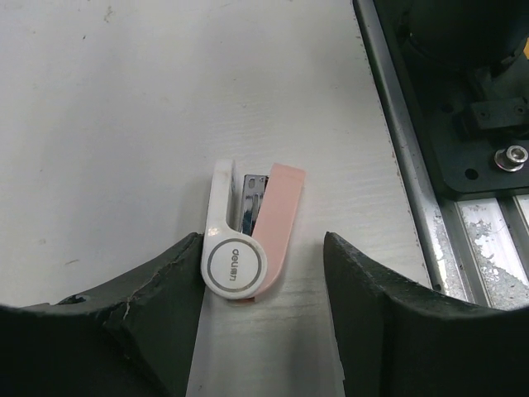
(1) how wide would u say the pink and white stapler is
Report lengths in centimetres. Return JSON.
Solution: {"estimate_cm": 3.4}
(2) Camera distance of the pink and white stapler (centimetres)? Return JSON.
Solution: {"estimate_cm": 12.6}
